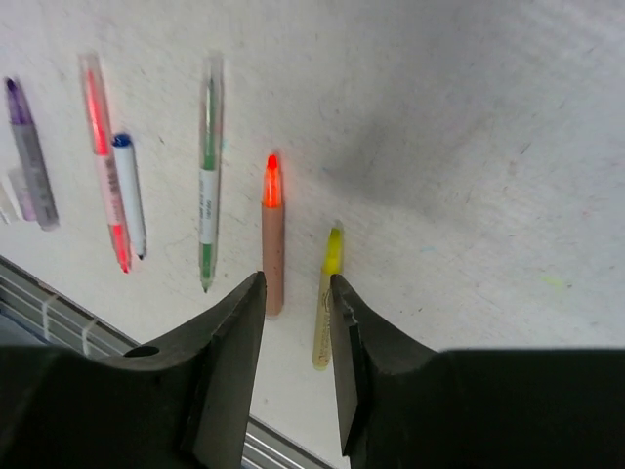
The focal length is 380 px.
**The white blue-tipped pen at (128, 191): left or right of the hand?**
left

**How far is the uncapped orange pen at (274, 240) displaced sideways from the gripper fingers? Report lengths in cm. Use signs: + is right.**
-1.4

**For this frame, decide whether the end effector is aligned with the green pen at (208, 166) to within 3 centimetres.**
No.

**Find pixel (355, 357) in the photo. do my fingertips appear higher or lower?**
Higher.

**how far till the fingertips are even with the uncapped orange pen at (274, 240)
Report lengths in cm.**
4.8

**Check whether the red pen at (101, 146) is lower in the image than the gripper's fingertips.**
No.

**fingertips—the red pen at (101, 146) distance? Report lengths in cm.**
15.1

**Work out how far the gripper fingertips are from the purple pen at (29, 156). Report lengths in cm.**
21.0

